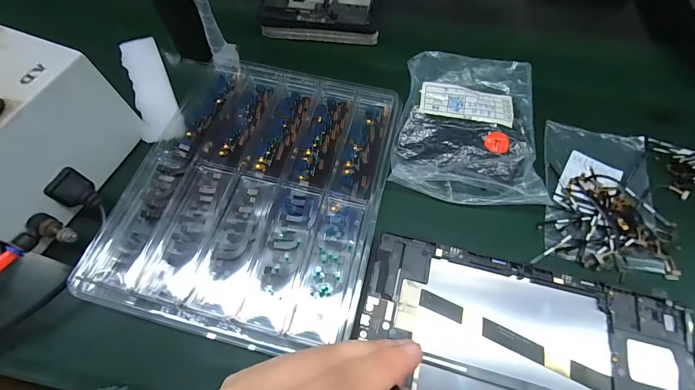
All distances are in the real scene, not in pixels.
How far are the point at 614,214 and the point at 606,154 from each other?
0.231 feet

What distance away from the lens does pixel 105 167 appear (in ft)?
1.09

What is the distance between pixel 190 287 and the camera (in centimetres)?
26.4

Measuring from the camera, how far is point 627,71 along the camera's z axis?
43.0 centimetres

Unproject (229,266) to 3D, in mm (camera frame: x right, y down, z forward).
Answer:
(-99, 61, 277)

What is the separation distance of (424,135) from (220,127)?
21.3cm

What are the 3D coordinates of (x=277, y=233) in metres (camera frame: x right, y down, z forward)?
(-0.061, 0.034, 0.285)

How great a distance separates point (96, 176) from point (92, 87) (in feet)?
0.29

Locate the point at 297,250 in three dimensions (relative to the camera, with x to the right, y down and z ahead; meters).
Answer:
(-0.042, 0.048, 0.280)

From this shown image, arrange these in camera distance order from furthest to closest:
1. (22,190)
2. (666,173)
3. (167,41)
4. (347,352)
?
1. (167,41)
2. (666,173)
3. (22,190)
4. (347,352)

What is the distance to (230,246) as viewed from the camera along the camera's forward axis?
28.6 cm

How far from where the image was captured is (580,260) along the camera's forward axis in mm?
293

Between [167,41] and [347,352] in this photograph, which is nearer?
[347,352]

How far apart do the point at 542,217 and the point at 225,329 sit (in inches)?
11.56

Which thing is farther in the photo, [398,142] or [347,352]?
[398,142]

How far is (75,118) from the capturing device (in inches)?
11.42

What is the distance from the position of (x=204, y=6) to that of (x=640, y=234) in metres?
0.48

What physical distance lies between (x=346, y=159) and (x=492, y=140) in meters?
0.15

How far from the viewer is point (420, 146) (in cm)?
34.0

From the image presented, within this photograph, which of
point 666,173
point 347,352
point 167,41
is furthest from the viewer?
point 167,41

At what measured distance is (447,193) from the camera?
1.052 ft

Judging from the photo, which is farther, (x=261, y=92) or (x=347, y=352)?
(x=261, y=92)

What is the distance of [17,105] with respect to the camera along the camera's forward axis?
0.808ft
